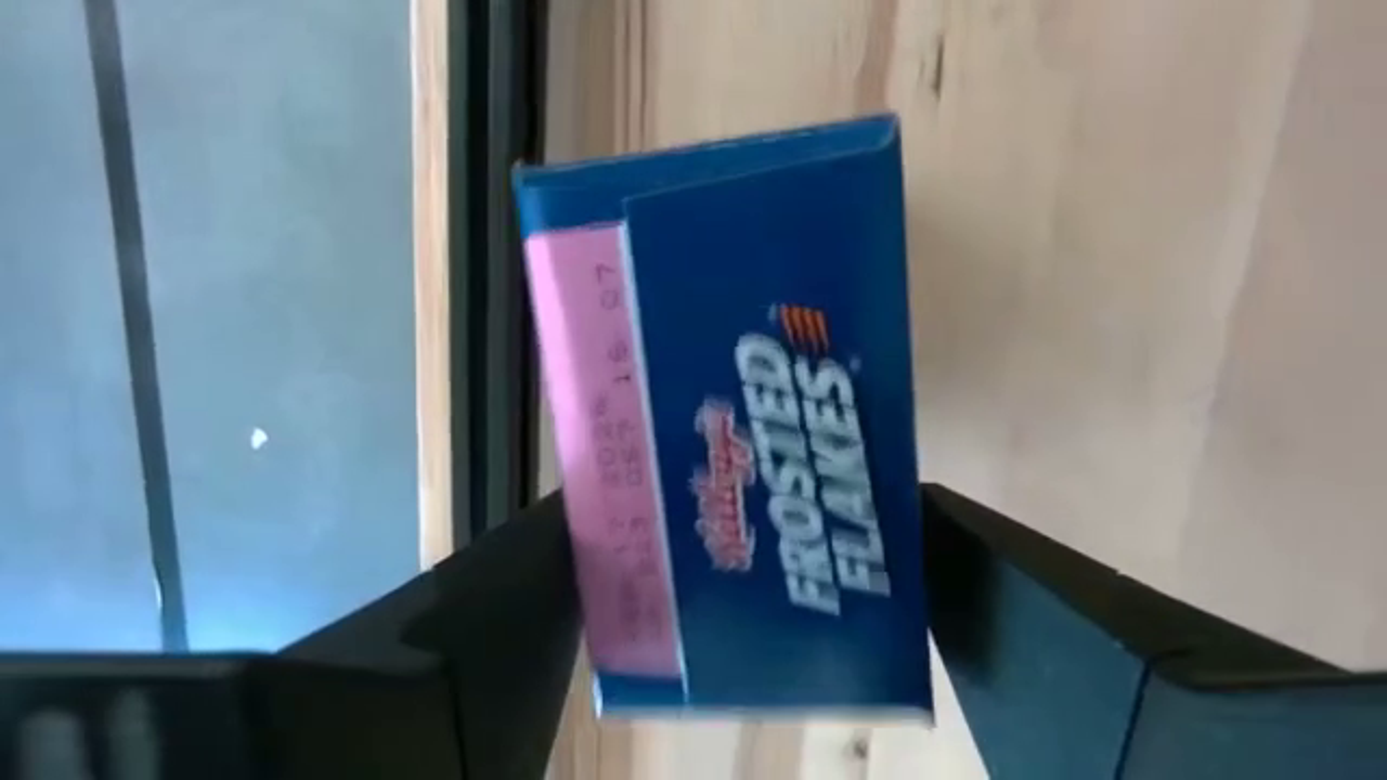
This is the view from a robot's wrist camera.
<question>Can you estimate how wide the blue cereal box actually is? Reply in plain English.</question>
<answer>From the image, the width of the blue cereal box is estimated at 4.0 centimeters.</answer>
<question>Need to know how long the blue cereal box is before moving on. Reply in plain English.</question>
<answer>The estimated length of the blue cereal box is 6.6 centimeters.</answer>
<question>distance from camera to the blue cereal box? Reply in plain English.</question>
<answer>From where the picture was taken, the blue cereal box is about 7.6 centimeters away.</answer>
